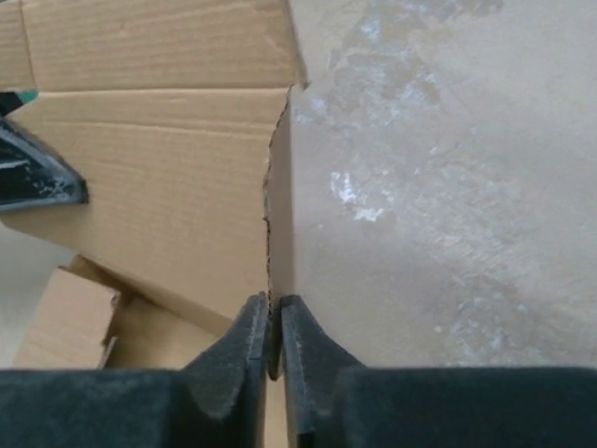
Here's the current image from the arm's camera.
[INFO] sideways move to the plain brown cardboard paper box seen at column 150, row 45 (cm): left 5.0
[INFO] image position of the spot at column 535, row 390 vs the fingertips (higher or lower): lower
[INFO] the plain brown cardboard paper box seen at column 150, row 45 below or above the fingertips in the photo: above
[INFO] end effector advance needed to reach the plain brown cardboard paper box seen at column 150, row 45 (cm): 10.1
